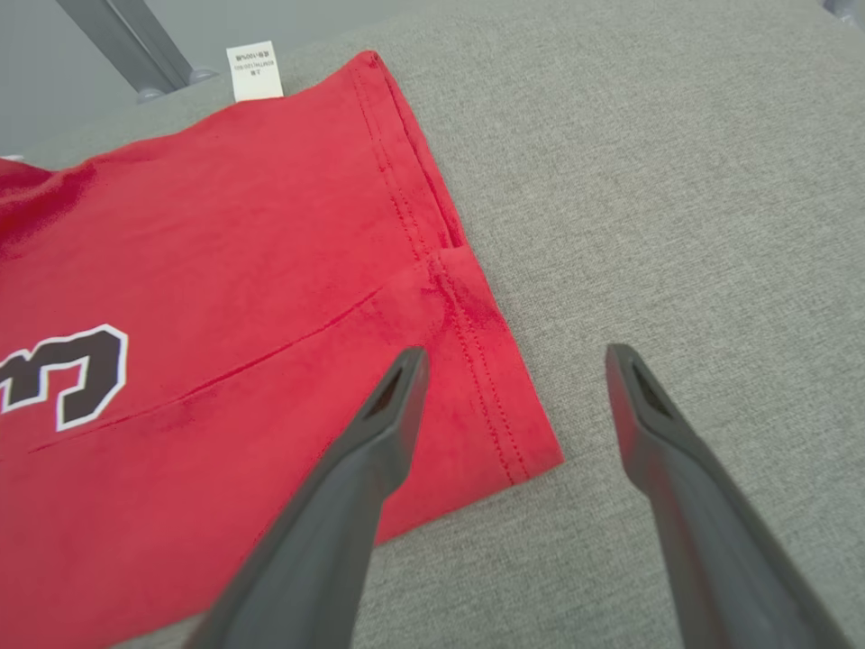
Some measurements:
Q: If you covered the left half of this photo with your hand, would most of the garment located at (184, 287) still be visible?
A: No
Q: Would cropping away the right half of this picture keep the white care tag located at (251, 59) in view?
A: Yes
